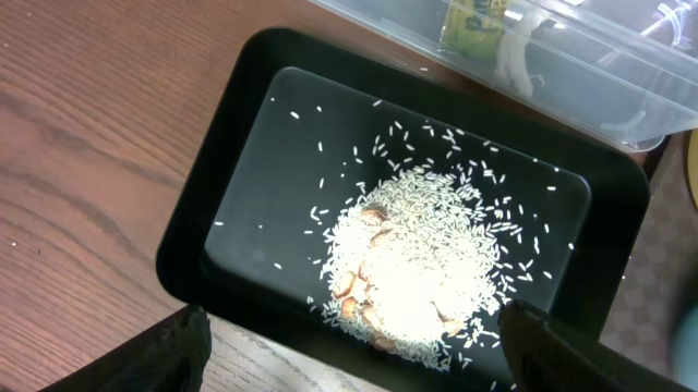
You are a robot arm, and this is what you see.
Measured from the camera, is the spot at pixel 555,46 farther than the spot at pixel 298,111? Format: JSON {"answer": false}
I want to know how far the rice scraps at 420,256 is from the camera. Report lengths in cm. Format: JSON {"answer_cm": 25.0}
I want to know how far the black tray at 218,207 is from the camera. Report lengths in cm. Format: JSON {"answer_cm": 26.2}
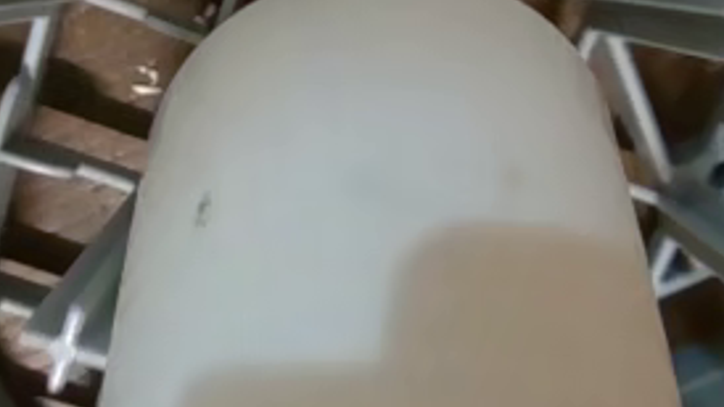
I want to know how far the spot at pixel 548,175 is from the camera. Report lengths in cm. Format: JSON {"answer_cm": 9.0}
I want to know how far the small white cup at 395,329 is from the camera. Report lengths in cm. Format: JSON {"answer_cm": 7.4}
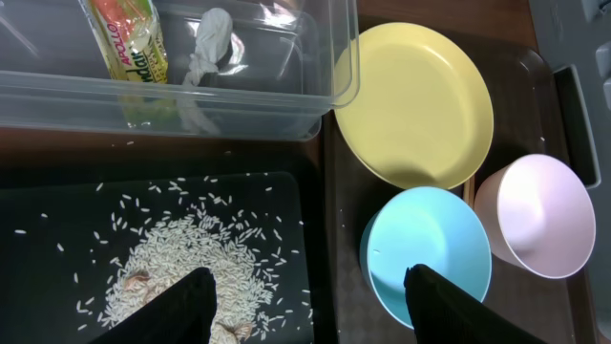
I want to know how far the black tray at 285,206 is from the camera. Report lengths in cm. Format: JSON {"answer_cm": 28.9}
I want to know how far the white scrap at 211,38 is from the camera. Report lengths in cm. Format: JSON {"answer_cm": 27.2}
